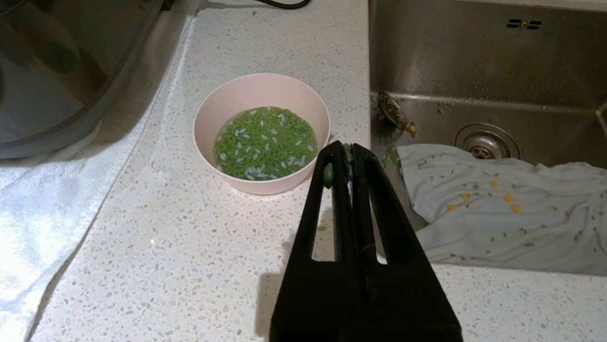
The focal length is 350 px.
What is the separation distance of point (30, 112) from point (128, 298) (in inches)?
6.41

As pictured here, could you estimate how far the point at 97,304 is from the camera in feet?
0.98

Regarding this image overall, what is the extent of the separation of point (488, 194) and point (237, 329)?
0.44m

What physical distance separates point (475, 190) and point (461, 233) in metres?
0.08

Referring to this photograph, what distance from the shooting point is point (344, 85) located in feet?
1.30

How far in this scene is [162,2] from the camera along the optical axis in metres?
0.39

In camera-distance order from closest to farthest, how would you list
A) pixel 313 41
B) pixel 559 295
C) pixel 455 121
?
pixel 559 295 < pixel 313 41 < pixel 455 121

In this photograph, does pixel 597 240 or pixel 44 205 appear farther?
pixel 597 240

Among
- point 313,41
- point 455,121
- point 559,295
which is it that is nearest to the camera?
point 559,295

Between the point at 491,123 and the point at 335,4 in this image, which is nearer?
the point at 335,4

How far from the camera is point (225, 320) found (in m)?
0.29

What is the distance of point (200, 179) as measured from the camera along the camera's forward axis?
1.160 ft

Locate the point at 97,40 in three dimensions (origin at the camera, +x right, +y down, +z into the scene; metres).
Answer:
(-0.155, -0.099, 0.269)

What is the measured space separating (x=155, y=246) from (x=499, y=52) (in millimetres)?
566

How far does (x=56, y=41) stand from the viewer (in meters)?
0.23

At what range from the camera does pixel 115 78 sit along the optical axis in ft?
0.97

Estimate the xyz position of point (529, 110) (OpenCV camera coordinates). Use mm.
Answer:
(422, -113, 640)

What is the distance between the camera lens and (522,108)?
25.19 inches

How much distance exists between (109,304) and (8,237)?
0.12 meters

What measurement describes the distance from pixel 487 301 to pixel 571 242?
36.6 cm

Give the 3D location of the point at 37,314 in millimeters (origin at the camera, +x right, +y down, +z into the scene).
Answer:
(-220, 118, 296)

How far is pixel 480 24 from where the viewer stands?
1.694ft

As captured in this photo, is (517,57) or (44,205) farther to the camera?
(517,57)
